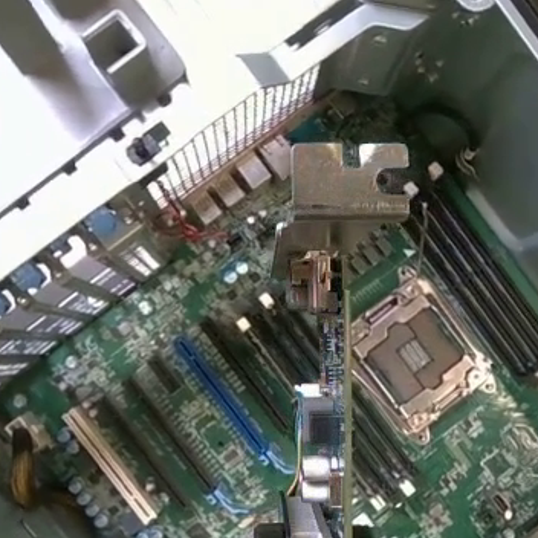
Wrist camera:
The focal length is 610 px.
1. Would the CPU socket make it through a 10 centimetres-wide passage? Return a boolean.
true
